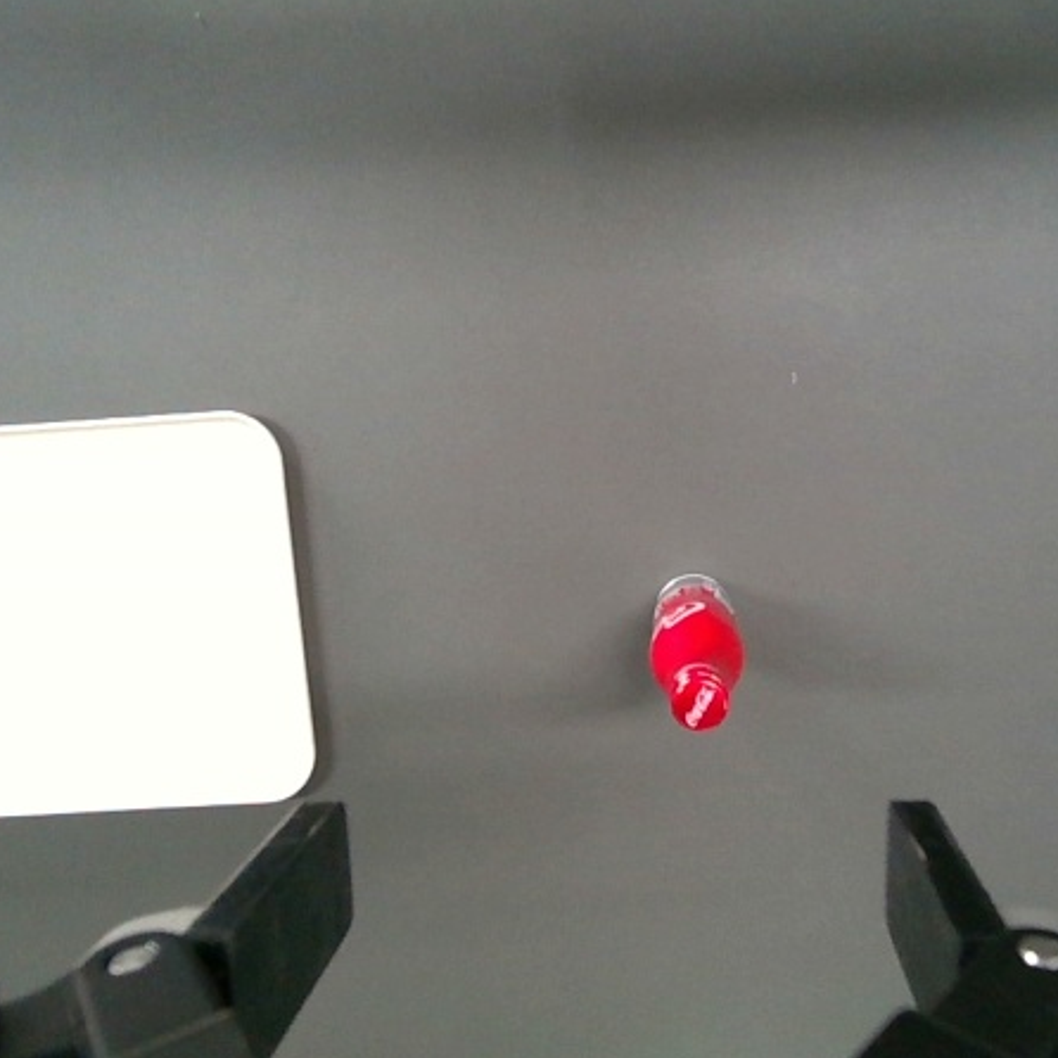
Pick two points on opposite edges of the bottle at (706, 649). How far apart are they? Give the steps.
True size ≈ 5.1 cm
Edges: (650, 668), (740, 638)
Size in the image = √((740 − 650)² + (668 − 638)²) = 95 px
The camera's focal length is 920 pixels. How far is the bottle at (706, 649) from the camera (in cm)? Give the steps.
Distance from the camera = focal length × true size / size in the image = 920 × 5.1 / 95 = 49.4 cm
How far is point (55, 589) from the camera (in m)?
0.605
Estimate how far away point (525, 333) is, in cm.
58.6
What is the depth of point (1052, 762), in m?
0.609
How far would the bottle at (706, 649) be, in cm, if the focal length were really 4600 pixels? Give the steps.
Distance from the camera = focal length × true size / size in the image = 4600 × 5.1 / 95 = 246.9 cm
